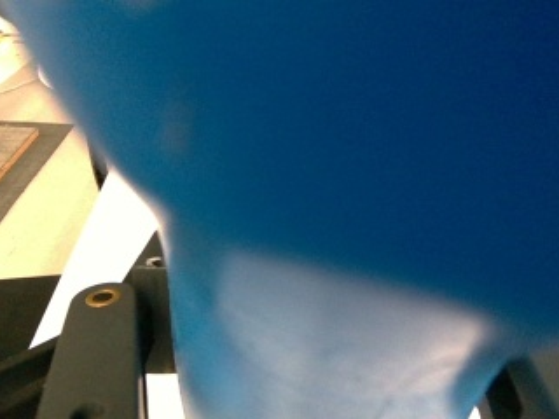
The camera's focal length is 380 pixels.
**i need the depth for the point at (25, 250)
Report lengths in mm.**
1059 millimeters

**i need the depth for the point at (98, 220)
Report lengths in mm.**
250 millimeters

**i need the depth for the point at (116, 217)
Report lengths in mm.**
253 millimeters

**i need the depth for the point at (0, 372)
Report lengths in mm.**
61 millimeters

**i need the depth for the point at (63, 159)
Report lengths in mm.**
1398 millimeters

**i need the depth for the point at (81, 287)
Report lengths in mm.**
210 millimeters

